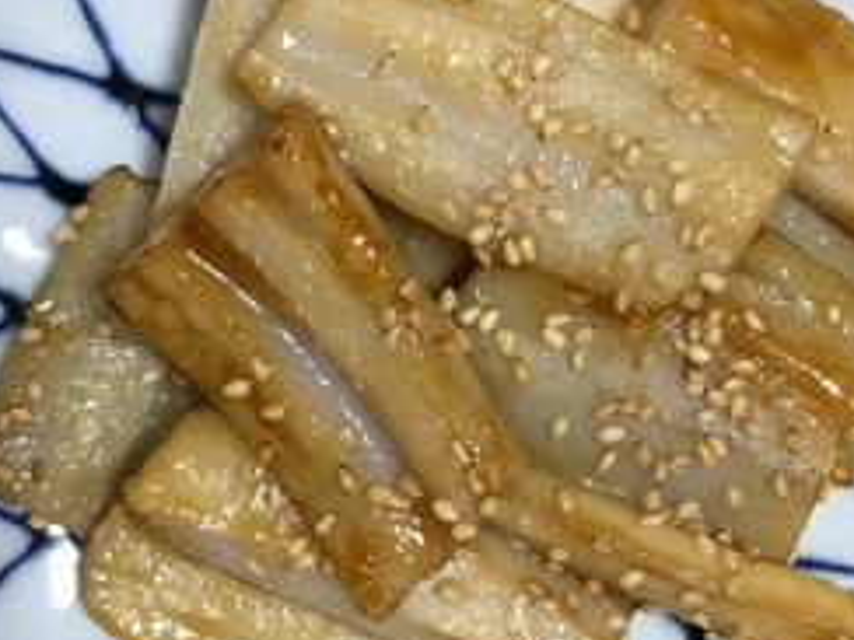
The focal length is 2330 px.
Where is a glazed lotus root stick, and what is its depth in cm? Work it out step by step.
Pixel: (526, 117)
Edges: (281, 12), (757, 229)
Span in pixels = √((757 − 281)² + (229 − 12)²) = 523 px
True span ≈ 5.5 cm
Distance = focal length × true span ÷ span in pixels = 2330 × 5.5 ÷ 523 = 24.5 cm
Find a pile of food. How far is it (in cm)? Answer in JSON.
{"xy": [502, 333], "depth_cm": 25.0}
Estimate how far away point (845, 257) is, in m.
0.26
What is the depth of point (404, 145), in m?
0.24
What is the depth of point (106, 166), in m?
0.27
